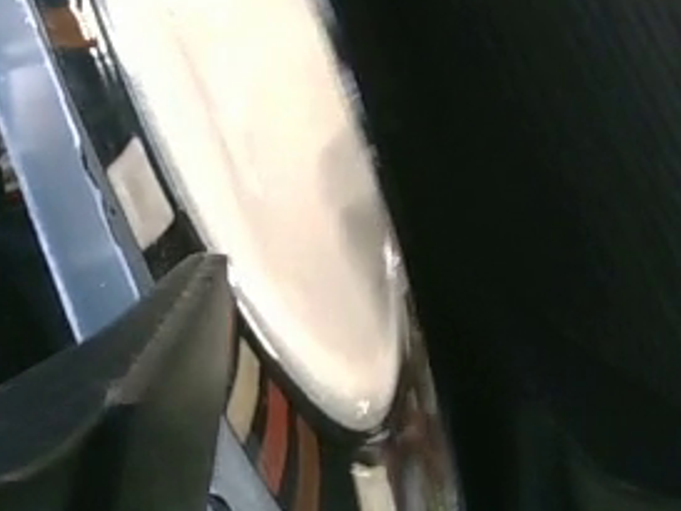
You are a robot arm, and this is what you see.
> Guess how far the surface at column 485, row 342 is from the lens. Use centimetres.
Around 11.0 cm.
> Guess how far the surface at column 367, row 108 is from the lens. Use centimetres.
Around 11.4 cm.
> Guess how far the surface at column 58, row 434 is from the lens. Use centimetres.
Around 8.0 cm.
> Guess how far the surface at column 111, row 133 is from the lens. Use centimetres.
Around 27.2 cm.
